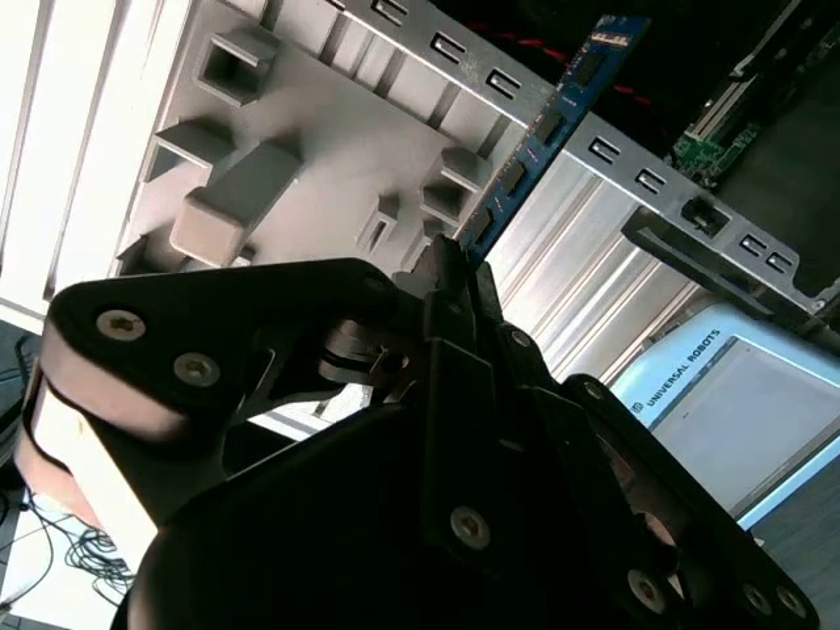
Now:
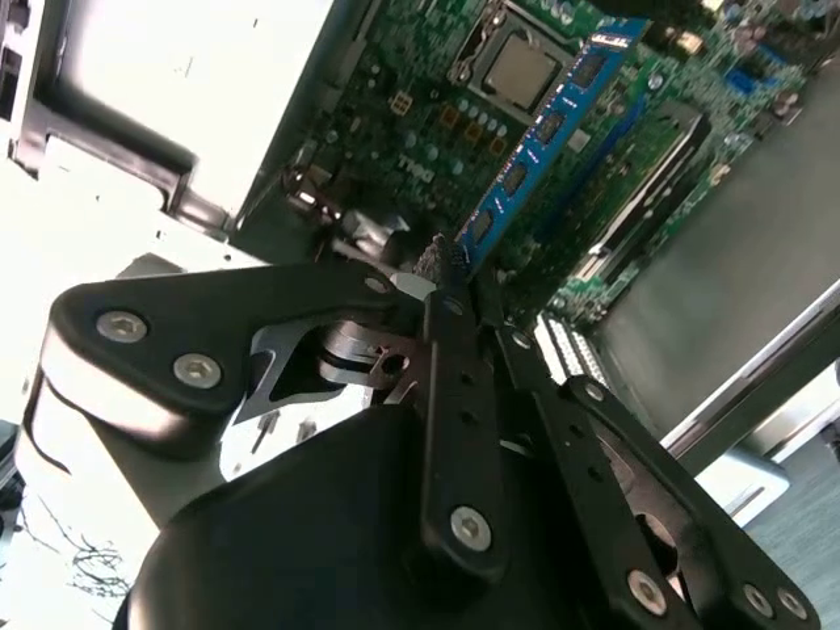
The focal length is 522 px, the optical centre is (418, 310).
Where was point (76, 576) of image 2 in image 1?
[84, 558]
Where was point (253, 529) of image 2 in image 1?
on the gripper
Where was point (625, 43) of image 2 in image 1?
moved
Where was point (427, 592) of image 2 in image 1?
on the gripper
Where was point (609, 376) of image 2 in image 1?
[735, 243]
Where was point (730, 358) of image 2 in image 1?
out of view
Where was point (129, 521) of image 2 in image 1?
on the gripper
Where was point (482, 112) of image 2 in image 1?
out of view
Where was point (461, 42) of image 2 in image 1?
out of view
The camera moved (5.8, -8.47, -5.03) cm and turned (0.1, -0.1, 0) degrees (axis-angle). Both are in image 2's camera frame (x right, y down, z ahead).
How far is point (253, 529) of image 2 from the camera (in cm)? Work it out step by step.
In image 1: it moves with the camera, so can't triangulate
Depth ~ 6.1 cm
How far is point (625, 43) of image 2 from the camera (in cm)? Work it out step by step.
In image 1: it moved, so can't triangulate
Depth ~ 14.0 cm
